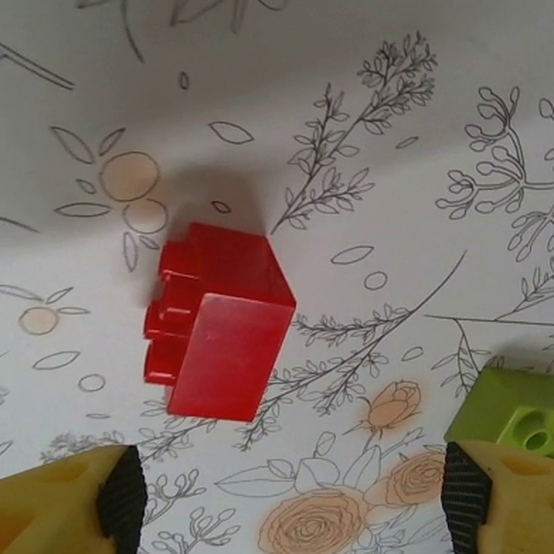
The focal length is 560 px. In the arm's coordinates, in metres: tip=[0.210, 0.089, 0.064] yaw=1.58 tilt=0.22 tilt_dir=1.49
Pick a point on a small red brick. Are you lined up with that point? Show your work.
Small red brick: pixel (217, 329)
Where the gripper would land: (267, 375)
Offset right in the picture ≈ -0.010 m
Offset up in the picture ≈ 0.013 m
Picture right, in the arm's axes = (cos(yaw), sin(yaw)) = (cos(1.58), sin(1.58)) = (-0.009, 1.000)
Picture up, in the arm's axes = (-sin(yaw), cos(yaw)) = (-1.000, -0.009)
Move = offset right × picture right + offset up × picture up = -0.010 × (-0.009, 1.000) + 0.013 × (-1.000, -0.009) = (-0.013, -0.010) m
Target = tip + move = (0.210, 0.089) + (-0.013, -0.010) = (0.197, 0.079) m
Length of the move = √((-0.013)² + (-0.010)²) = 0.016 m
Lined up (within 0.02 m)? 0.016 < 0.02, so yes
